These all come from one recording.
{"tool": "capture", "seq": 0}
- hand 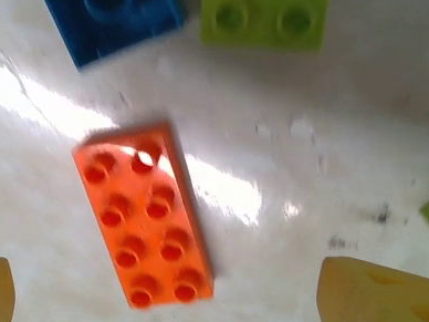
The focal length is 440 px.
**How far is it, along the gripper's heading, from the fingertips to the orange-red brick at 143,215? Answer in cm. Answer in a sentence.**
Ignoring sideways offset, the orange-red brick at 143,215 is ahead of the fingertips along the gripper's axis by 4.7 centimetres.

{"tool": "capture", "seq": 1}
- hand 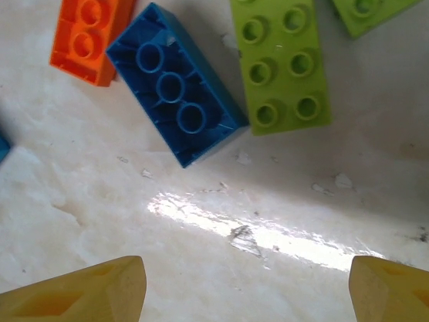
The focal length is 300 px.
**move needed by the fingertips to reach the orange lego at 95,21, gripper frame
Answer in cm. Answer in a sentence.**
In gripper coordinates, the offset from the fingertips to the orange lego at 95,21 is 7.5 centimetres left, 6.7 centimetres up and 9.5 centimetres forward.

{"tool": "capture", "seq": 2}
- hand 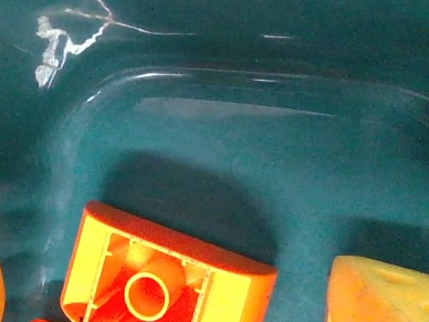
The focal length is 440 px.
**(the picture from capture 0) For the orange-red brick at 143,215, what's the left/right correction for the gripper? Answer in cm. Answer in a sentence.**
The arm's lateral step to align the jaws with the orange-red brick at 143,215 is 0.7 centimetres left.

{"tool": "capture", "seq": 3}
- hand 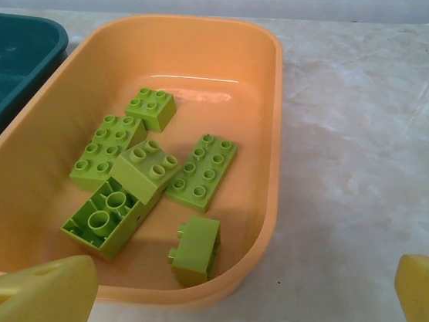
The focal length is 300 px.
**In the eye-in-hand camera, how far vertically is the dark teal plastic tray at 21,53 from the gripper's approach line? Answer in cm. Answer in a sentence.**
Relative to where the jaws point in the wrist view, the dark teal plastic tray at 21,53 is 3.6 centimetres up.

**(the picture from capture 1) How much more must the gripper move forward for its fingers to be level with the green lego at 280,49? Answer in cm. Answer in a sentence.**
Looking down the gripper's axis, the fingertips are behind the green lego at 280,49 by 5.3 centimetres.

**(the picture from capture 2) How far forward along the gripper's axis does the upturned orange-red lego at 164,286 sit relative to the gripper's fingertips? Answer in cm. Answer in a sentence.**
Along where the gripper points, the separation between its tips and the upturned orange-red lego at 164,286 is 1.8 centimetres.

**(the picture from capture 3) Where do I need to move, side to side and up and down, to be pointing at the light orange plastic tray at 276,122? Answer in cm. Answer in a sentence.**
Getting the TCP in line with the light orange plastic tray at 276,122 takes 1.9 centimetres right and 1.0 centimetres up.

